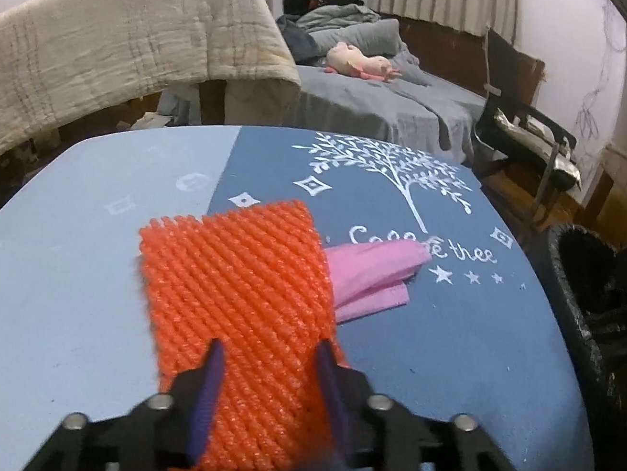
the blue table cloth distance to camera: 0.155m
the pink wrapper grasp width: 0.039m
